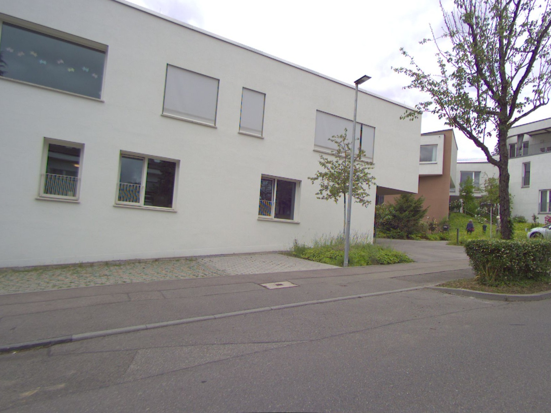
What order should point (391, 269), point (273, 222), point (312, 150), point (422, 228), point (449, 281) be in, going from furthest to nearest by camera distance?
point (422, 228), point (312, 150), point (273, 222), point (391, 269), point (449, 281)

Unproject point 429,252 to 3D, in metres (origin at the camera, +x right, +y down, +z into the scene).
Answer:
(6.57, 1.89, 14.20)

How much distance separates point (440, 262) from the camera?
1111 cm

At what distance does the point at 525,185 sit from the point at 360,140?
91.3ft

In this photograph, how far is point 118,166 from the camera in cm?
1221

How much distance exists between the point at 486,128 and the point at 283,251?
8.40 m

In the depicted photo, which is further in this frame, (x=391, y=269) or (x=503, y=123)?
(x=391, y=269)

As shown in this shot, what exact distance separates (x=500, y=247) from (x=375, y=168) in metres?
11.4

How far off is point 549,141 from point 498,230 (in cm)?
3852

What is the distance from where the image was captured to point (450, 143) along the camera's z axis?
3137 centimetres

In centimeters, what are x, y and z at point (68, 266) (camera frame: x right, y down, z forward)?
(-589, 165, 983)

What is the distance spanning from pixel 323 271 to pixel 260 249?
5.70 meters

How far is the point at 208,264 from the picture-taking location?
10.2m

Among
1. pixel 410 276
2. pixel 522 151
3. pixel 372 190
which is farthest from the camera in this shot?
pixel 522 151

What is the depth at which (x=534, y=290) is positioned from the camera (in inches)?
262

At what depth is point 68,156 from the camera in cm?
3323

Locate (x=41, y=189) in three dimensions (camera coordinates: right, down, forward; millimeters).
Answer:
(-7542, -531, 11179)

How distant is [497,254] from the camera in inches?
276

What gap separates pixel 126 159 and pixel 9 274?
5.03m

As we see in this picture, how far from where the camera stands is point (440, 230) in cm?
2756

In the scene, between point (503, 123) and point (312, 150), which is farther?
point (312, 150)

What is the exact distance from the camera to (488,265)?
23.7 ft

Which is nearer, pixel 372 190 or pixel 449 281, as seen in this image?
pixel 449 281
